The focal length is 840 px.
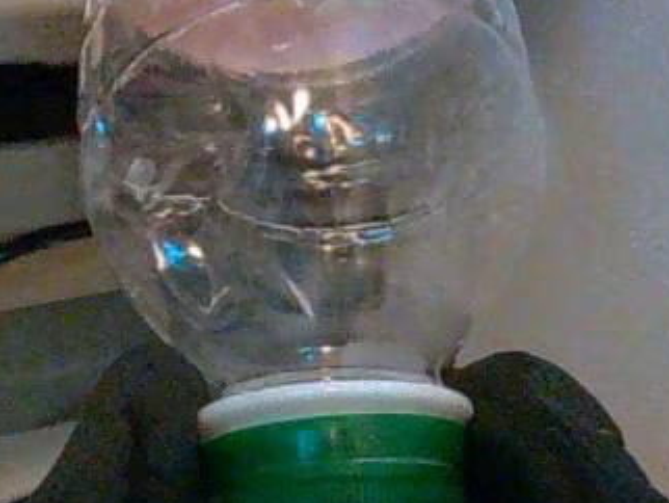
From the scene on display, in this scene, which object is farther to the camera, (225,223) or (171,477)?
(225,223)

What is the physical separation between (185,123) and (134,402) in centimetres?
3.6

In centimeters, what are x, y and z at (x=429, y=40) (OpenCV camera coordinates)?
(1.1, -2.5, 10.4)

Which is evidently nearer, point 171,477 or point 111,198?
point 171,477

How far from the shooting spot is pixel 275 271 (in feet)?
0.30

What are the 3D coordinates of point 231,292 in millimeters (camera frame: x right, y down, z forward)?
(-11, 5, 92)

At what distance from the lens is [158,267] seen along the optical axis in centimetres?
9.6

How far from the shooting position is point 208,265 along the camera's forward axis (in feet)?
0.31

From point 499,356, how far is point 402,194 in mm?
21

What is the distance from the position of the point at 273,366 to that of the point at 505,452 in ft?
0.08

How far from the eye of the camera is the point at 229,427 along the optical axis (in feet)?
0.26

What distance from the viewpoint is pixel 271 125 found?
9.8cm

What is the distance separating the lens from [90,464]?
0.07 m

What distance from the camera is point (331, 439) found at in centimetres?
7.5

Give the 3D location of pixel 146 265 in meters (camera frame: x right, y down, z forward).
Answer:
(-0.022, 0.002, 0.097)

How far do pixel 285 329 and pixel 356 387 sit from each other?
13 millimetres

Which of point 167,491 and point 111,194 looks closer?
point 167,491

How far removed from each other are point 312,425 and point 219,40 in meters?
0.05

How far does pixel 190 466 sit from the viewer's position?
0.251 feet

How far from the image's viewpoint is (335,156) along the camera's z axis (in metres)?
0.10

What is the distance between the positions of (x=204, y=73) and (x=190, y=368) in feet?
0.12
